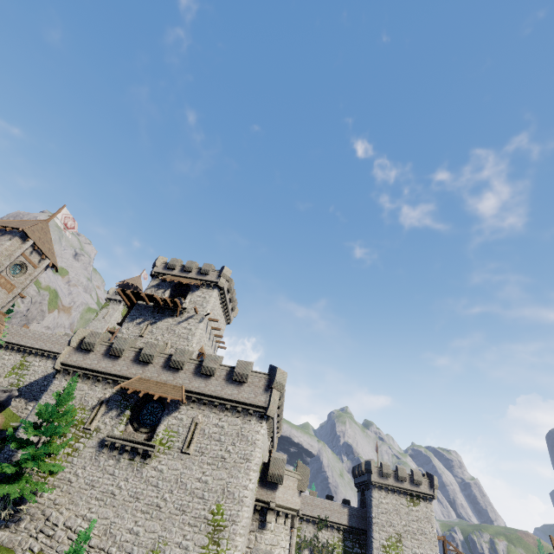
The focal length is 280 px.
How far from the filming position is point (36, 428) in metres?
19.7

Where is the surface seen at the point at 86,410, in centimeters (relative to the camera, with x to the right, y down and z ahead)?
(-1612, 1129, 2339)

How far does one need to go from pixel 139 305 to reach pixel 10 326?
24044 mm

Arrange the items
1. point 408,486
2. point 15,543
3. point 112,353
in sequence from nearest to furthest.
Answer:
point 15,543
point 112,353
point 408,486

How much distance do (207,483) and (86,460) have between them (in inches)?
376

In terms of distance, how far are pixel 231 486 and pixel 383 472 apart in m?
38.0

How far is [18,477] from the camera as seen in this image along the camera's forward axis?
17.3 m

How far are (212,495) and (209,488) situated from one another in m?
0.46

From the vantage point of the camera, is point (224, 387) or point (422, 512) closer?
point (224, 387)

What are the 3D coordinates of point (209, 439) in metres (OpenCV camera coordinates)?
(-5.35, 12.95, 22.09)

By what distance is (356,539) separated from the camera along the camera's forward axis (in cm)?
4403

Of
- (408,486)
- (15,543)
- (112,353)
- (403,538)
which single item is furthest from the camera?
(408,486)

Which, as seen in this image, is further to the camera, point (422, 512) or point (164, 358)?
point (422, 512)

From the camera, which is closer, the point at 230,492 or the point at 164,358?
the point at 230,492

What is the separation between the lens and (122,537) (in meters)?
18.4

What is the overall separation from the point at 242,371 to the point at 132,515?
39.2 ft

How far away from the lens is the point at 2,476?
20109 mm

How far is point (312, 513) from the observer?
150 feet

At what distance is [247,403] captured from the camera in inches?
923

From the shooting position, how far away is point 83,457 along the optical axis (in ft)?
69.7

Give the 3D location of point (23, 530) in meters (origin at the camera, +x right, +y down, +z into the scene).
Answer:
(-16.57, 16.57, 18.12)

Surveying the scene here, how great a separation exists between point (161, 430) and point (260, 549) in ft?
35.3

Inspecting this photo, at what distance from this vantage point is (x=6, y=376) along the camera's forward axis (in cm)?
3841
